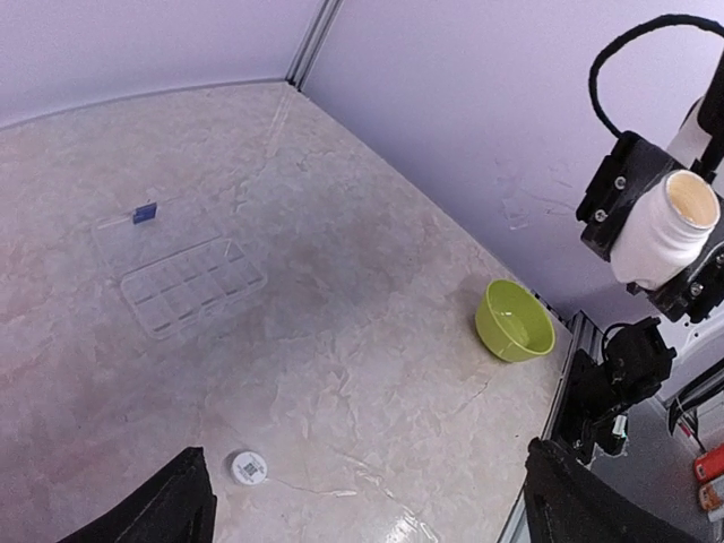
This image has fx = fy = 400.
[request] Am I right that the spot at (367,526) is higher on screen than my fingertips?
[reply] No.
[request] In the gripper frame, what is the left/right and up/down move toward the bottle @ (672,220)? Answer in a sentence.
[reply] To center the bottle @ (672,220) on the tool axis, the gripper moves 90 millimeters right and 60 millimeters up.
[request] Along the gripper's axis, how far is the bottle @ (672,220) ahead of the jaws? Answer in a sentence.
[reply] Only counting the approach direction, the bottle @ (672,220) is forward of the fingertip plane by 27 millimeters.
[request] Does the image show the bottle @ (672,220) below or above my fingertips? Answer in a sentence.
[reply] In the image, the bottle @ (672,220) is above the fingertips.
